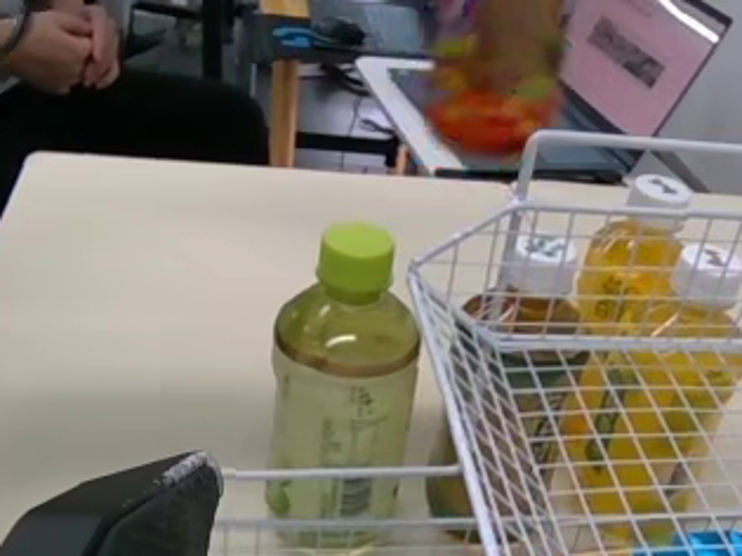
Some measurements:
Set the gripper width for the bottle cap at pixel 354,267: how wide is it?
2.7 centimetres
